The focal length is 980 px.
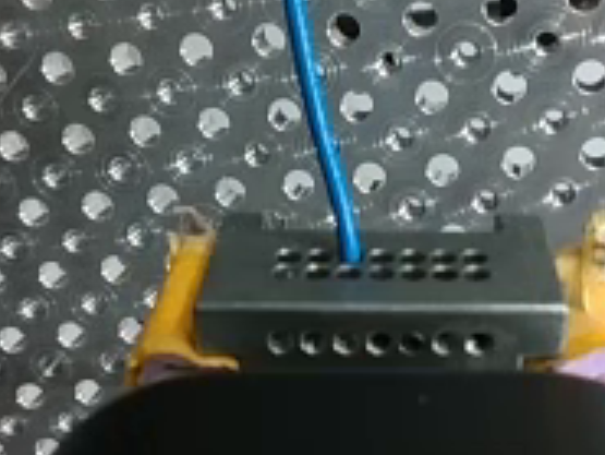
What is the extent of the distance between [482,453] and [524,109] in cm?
18.2

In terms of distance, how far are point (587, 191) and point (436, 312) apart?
15.8 cm

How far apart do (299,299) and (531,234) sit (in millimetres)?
31

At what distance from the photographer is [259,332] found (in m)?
0.113

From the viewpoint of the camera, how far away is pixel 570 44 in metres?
0.240

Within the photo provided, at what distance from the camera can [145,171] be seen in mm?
280

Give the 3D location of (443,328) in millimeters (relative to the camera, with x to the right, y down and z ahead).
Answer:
(16, 11, 110)

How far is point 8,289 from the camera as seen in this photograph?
1.004 ft

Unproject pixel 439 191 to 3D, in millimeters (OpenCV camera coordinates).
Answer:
(37, -10, 263)

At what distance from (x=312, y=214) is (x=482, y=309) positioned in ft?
0.549

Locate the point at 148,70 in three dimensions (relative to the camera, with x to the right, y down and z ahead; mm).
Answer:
(-41, -42, 268)

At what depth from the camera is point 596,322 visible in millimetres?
115

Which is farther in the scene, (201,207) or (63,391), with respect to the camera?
(63,391)

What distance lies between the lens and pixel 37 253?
0.299m

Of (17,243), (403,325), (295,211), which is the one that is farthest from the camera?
(17,243)

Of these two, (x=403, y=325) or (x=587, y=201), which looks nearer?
(x=403, y=325)

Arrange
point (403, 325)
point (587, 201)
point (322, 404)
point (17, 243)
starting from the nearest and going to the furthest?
1. point (322, 404)
2. point (403, 325)
3. point (587, 201)
4. point (17, 243)

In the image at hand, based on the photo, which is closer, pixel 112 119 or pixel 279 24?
pixel 279 24

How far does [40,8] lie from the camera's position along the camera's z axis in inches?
10.56

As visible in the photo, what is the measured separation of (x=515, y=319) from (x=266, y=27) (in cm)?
16.4

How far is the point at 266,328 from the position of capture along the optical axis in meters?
0.113

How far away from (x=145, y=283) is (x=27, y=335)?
0.147 ft

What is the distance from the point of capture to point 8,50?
0.902 feet
